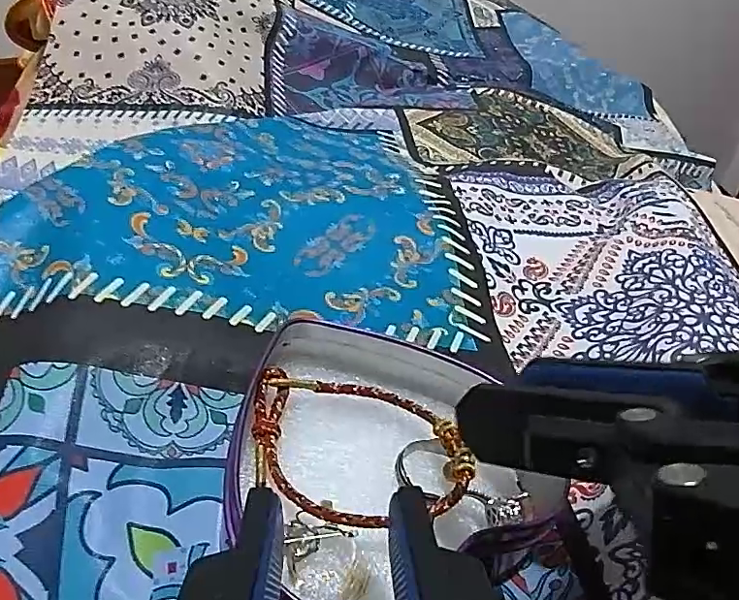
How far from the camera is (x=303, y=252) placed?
0.267 meters

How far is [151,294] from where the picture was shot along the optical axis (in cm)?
21.0

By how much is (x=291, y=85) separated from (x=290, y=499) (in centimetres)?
49.5

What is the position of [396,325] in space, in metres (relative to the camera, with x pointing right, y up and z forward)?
(0.011, -0.010, 0.245)

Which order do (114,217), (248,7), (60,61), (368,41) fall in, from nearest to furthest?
1. (114,217)
2. (60,61)
3. (248,7)
4. (368,41)

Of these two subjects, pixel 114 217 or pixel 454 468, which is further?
pixel 114 217

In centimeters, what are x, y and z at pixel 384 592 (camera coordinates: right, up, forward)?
(0.4, -6.9, 12.9)

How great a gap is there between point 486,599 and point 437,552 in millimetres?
14

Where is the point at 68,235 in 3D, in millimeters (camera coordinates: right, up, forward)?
(-120, 28, 217)

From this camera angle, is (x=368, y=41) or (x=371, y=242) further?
(x=368, y=41)

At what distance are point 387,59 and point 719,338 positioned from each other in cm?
52.9

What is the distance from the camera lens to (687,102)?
1806 millimetres

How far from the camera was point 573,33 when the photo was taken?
1560 mm

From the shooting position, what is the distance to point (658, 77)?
1.717 m

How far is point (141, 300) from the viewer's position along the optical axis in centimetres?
20.6

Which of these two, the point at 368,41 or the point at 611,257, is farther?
the point at 368,41

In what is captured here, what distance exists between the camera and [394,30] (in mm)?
719

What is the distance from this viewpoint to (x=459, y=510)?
0.153 metres

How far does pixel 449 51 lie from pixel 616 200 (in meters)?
0.461

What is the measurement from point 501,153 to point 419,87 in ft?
0.806

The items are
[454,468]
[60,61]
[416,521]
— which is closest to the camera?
[416,521]

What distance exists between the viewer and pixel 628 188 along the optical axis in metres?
0.350

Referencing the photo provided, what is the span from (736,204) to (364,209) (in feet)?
1.202
